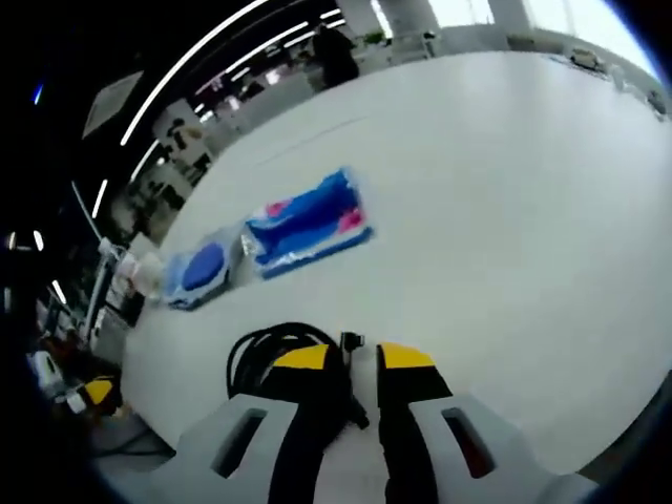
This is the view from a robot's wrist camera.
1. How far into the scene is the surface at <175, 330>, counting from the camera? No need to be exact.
10 inches.
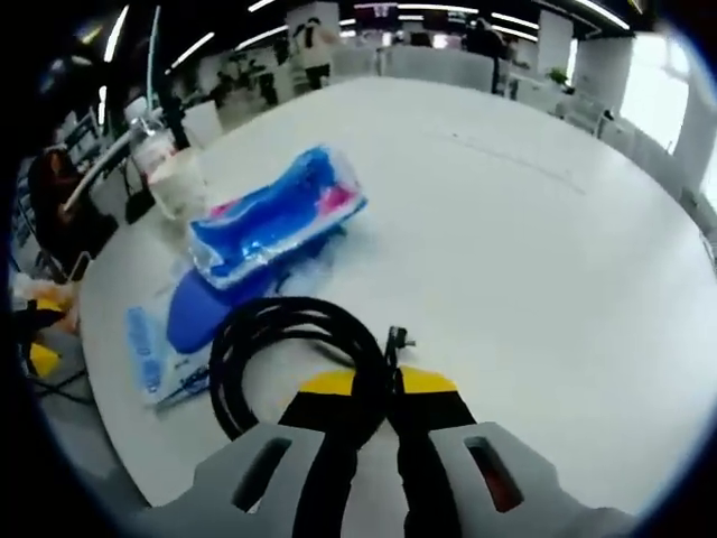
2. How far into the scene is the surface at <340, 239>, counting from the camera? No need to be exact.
8 inches.
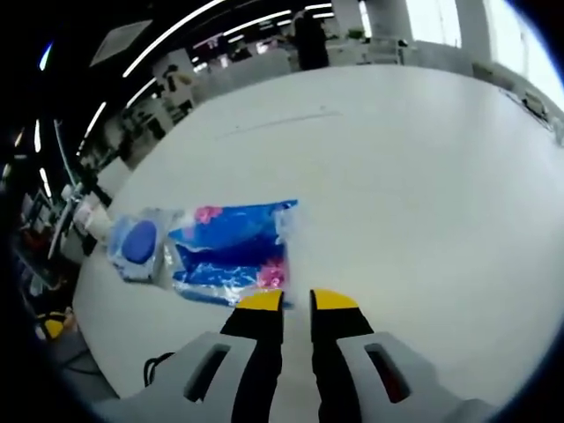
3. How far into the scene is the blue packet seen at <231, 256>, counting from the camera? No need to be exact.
6 inches.
